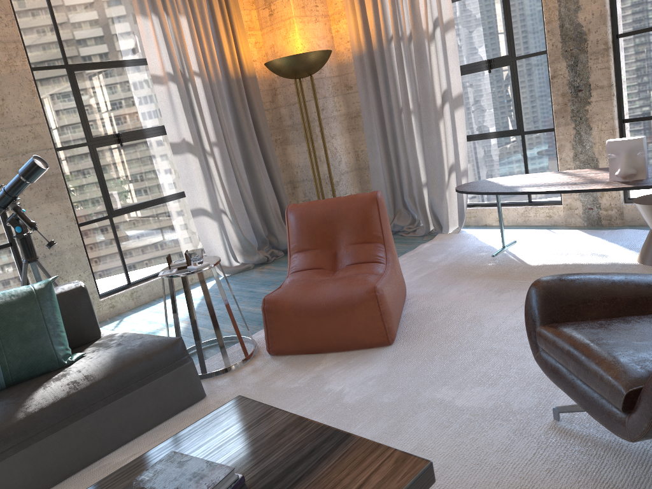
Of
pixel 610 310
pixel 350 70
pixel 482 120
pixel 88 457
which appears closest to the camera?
pixel 610 310

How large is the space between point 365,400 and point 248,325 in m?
1.53

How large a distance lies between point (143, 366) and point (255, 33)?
4135 millimetres

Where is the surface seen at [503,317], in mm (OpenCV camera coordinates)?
(1007, 412, 3195)

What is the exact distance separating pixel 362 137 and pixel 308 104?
0.70 m

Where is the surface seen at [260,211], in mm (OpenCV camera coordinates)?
(-652, -327, 5637)

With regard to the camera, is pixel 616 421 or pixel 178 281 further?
pixel 178 281

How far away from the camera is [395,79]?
5272 mm

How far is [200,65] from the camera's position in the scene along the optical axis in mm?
5146

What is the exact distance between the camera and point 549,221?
4.89 meters

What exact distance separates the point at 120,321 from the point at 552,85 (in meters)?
3.97

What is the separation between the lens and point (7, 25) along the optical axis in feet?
13.7

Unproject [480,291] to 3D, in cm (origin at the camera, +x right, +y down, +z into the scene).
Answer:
(100, 31, 365)

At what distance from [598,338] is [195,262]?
2.12m

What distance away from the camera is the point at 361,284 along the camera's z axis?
3.16 meters

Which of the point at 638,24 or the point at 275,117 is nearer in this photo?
the point at 638,24

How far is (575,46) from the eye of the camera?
4315mm

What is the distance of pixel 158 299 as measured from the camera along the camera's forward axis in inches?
198

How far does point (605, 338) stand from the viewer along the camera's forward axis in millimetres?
1827

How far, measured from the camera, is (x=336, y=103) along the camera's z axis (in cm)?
593

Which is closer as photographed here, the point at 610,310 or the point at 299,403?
the point at 610,310

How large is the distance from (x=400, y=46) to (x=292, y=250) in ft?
8.10

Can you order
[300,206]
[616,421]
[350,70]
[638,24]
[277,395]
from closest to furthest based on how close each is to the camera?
[616,421] → [277,395] → [300,206] → [638,24] → [350,70]
